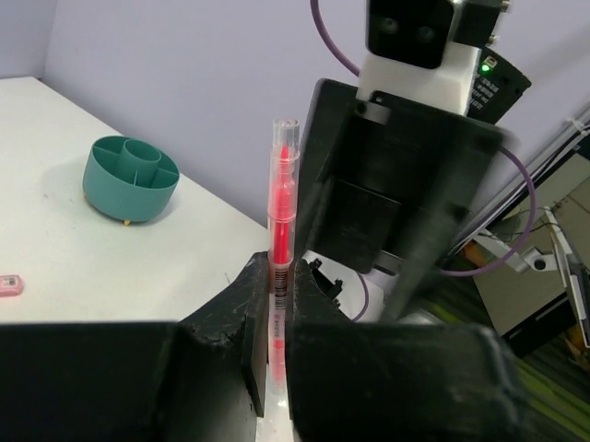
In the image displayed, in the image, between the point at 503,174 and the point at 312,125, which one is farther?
the point at 503,174

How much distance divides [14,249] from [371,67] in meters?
0.528

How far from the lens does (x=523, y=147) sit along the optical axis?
70.4 centimetres

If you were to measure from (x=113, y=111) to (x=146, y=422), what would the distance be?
3.144 feet

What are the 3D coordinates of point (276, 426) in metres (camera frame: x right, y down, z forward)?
(-0.026, 0.281, 0.497)

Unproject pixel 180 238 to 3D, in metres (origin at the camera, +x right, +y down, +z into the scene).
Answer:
(-0.216, 0.028, 0.680)

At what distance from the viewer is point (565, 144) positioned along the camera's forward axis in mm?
681

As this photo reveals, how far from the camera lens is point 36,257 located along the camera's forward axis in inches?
19.52

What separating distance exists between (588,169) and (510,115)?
11.762ft

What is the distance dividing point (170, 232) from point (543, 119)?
73.5 cm

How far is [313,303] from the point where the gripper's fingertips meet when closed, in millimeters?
57

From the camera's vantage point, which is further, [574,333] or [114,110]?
[574,333]

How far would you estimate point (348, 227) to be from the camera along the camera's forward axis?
0.214m

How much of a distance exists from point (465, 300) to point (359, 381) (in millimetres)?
4033

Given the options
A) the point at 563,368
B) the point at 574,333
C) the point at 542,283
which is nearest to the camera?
the point at 542,283

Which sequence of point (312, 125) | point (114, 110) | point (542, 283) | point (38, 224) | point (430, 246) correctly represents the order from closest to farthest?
point (430, 246), point (312, 125), point (38, 224), point (114, 110), point (542, 283)

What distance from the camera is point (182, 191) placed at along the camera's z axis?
2.599ft

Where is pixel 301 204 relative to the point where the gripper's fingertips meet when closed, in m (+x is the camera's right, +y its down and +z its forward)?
(0.009, -0.026, 0.027)

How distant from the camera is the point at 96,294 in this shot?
0.504 meters

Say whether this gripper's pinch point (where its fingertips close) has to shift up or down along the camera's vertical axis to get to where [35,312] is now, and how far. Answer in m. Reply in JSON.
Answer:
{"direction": "down", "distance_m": 0.092}

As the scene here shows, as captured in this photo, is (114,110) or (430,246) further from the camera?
(114,110)

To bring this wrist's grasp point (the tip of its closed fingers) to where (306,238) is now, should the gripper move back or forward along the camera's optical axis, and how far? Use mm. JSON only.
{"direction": "forward", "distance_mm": 46}

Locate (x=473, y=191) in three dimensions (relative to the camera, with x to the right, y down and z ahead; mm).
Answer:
(81, -15, 164)

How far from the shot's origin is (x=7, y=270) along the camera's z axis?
462 mm

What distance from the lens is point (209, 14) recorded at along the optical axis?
0.714 metres

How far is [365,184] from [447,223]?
0.177 feet

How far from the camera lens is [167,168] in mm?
661
